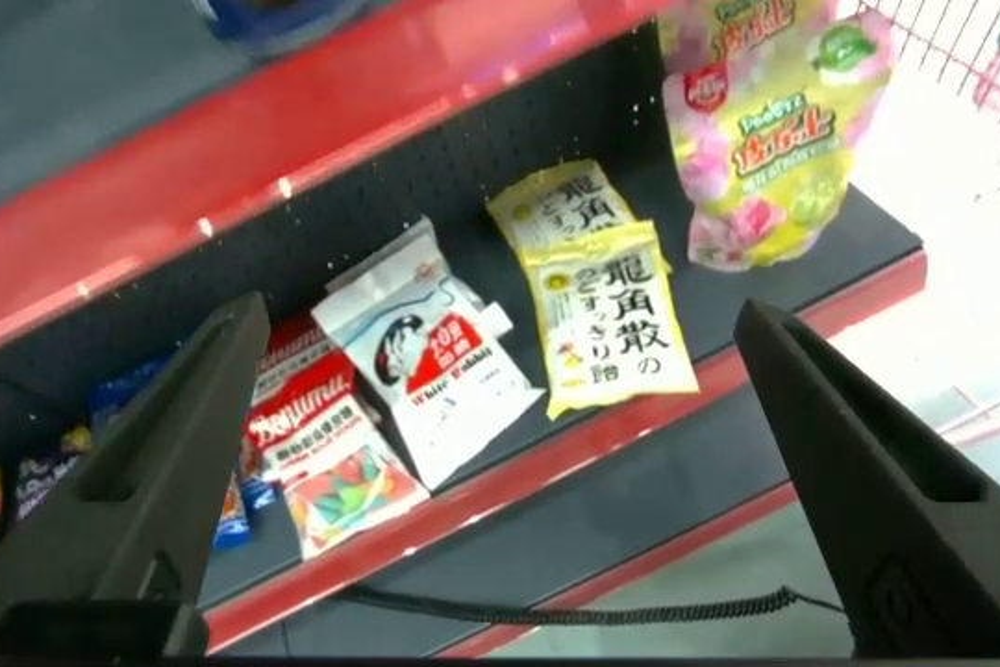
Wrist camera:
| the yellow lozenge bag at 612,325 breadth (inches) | 4.8 |
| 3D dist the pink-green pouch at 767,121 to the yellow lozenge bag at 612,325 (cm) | 20.8 |
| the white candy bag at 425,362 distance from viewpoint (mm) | 580 |
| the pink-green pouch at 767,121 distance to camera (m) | 0.485 |
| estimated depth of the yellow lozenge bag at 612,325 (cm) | 56.8 |
